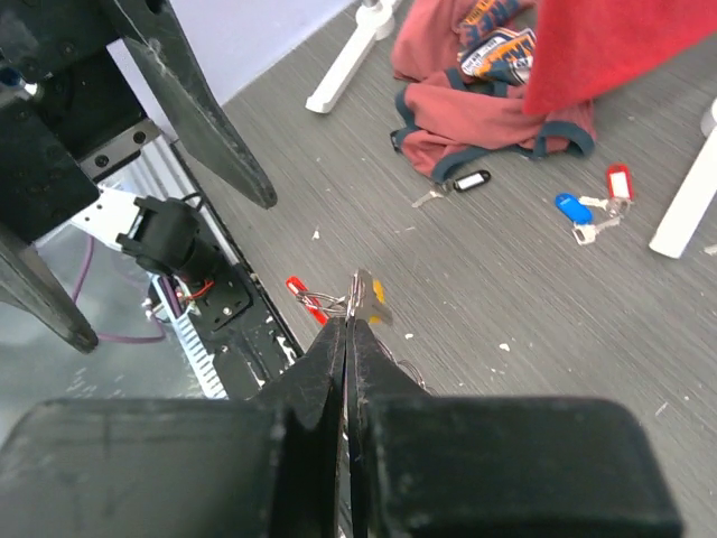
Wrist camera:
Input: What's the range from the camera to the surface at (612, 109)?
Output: 535 millimetres
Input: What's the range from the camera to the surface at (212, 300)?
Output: 599 millimetres
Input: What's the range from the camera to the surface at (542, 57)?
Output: 359 millimetres
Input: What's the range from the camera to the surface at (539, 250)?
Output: 504 millimetres
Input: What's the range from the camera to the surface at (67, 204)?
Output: 188 millimetres
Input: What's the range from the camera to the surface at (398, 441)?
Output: 34 millimetres
